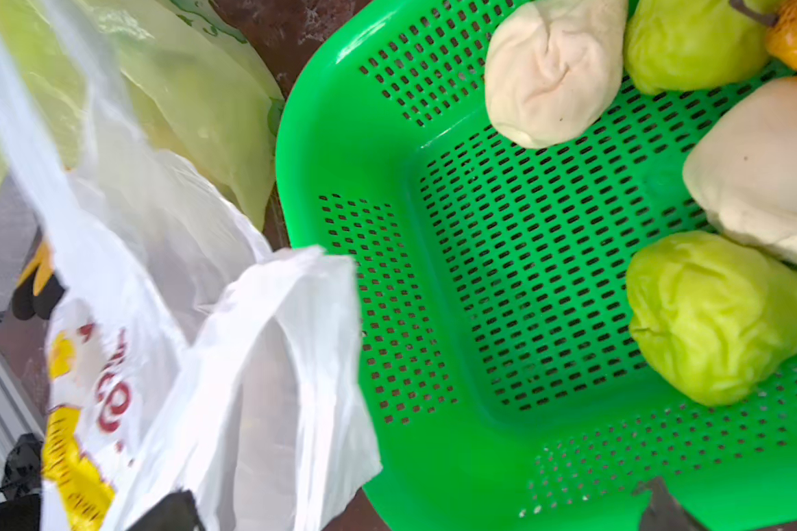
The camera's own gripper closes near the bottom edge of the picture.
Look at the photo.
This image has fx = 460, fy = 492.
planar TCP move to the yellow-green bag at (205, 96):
14.3 cm to the left and 3.4 cm up
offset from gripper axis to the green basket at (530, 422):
6.9 cm to the right and 12.2 cm down
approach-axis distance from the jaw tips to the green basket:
14.3 cm
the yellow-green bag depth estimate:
31.5 cm
